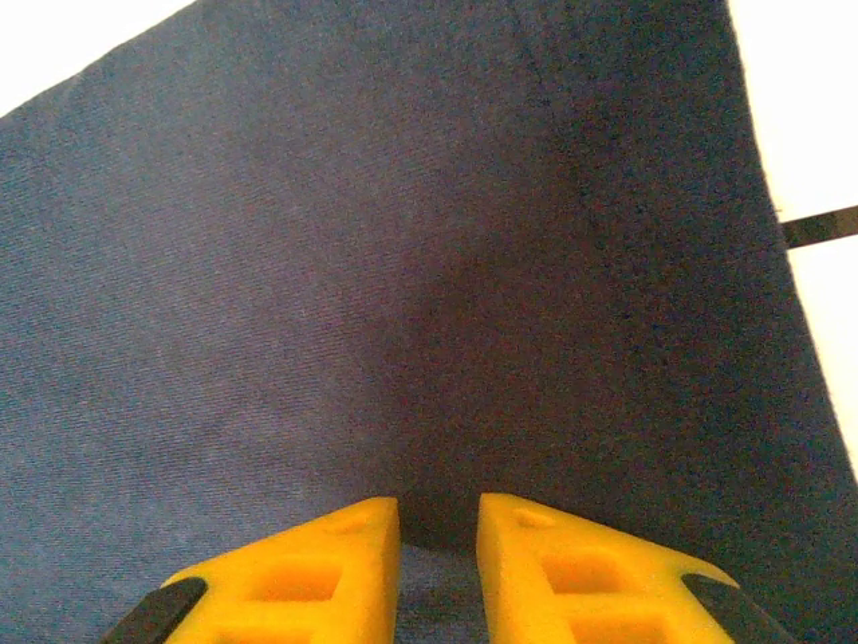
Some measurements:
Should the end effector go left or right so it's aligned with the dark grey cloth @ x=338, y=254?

Left

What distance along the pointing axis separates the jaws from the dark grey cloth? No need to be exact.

1 inch

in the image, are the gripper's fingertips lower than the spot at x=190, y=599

No

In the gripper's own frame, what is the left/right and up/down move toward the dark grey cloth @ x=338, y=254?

Left 0.7 inches; up 1.6 inches

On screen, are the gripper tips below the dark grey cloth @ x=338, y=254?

Yes

